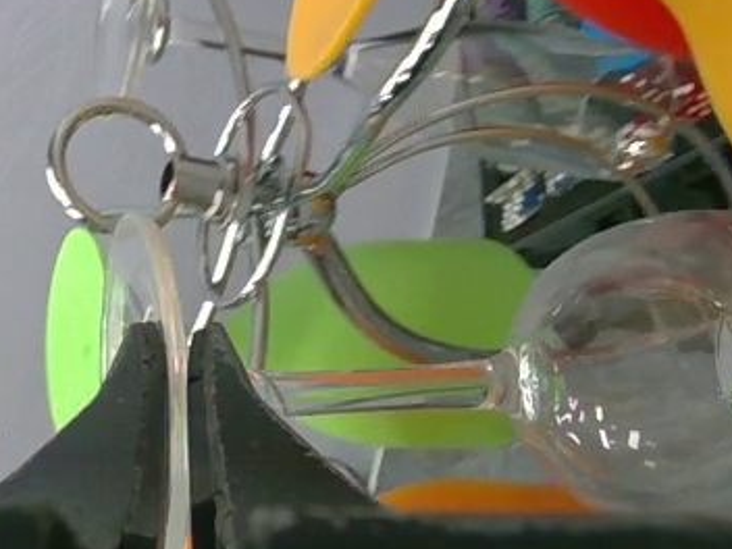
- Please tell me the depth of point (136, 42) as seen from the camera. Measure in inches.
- 11.4 in
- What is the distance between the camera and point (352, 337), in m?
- 0.310 m
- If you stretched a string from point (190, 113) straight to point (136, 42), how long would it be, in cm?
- 45.0 cm
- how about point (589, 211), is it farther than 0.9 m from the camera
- No
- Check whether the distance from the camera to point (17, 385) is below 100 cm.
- Yes
